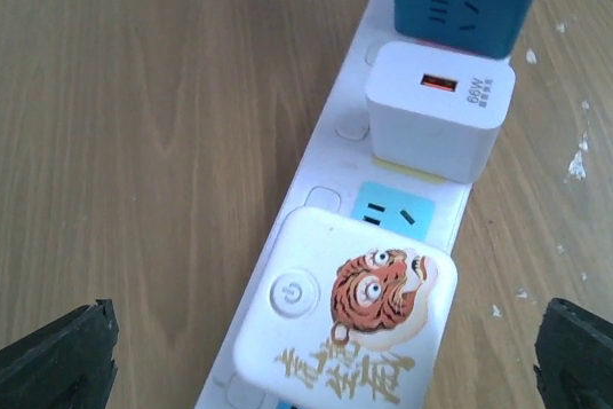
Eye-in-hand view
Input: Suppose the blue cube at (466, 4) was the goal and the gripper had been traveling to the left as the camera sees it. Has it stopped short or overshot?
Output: Overshot
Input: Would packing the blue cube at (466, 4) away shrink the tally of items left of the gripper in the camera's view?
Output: No
